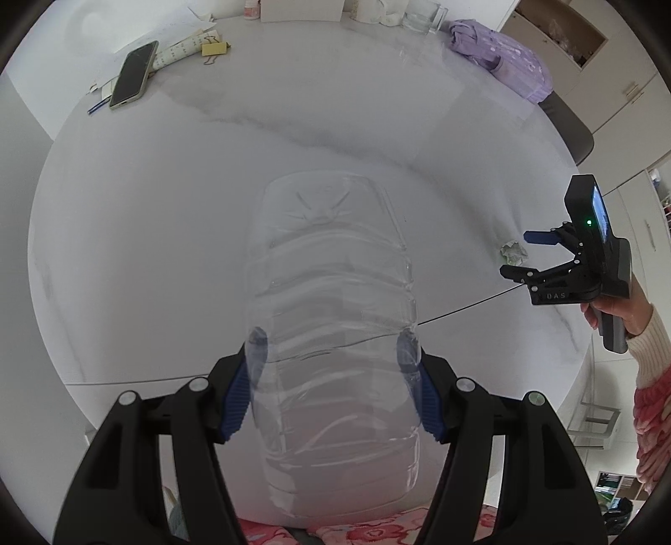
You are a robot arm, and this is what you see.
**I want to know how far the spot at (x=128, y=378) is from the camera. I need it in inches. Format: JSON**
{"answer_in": 7.5}

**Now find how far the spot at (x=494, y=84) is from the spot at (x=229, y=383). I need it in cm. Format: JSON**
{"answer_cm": 79.1}

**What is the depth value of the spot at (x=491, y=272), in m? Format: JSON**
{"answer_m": 0.279}

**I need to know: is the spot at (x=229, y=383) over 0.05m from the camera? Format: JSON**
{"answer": true}

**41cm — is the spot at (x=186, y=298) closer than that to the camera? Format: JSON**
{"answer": true}

